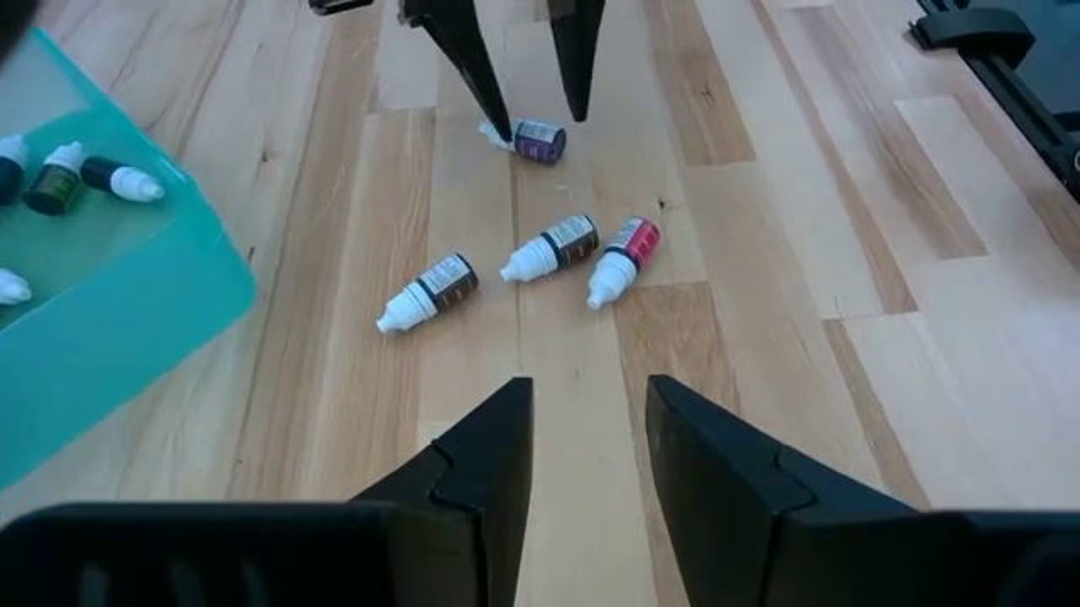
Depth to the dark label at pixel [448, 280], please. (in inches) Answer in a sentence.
Looking through the camera, the dark label at pixel [448, 280] is about 9.6 in away.

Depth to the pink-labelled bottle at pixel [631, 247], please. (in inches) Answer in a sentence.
Looking through the camera, the pink-labelled bottle at pixel [631, 247] is about 9.7 in away.

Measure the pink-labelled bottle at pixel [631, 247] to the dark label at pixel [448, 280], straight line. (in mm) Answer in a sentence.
The distance of the pink-labelled bottle at pixel [631, 247] from the dark label at pixel [448, 280] is about 84 mm.

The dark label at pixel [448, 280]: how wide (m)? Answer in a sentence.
The dark label at pixel [448, 280] has a width of 0.021 m.

